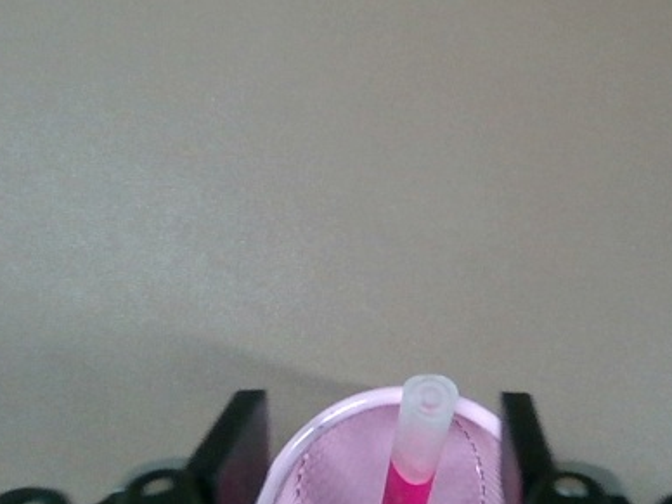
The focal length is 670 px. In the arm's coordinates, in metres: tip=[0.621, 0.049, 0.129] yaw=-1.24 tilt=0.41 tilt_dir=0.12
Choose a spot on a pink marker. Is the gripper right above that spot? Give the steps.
Pink marker: pixel (428, 400)
Spot straight below the gripper: (375, 438)
Offset right in the image: about 0.013 m
Offset up in the image: about 0.013 m
Image right, in the arm's axes = (cos(yaw), sin(yaw)) = (cos(-1.24), sin(-1.24)) = (0.325, -0.946)
Image up, in the arm's axes = (-sin(yaw), cos(yaw)) = (0.946, 0.325)
Move = offset right * image right + offset up * image up = 0.013 * (0.325, -0.946) + 0.013 * (0.946, 0.325) = (0.017, -0.008) m
New position = tip + move = (0.621, 0.049) + (0.017, -0.008) = (0.638, 0.041) m
Distance to move = sqrt(0.017^2 + (-0.008)^2) = 0.019 m
Lined up (within 0.02 m)? 0.019 < 0.02, so yes
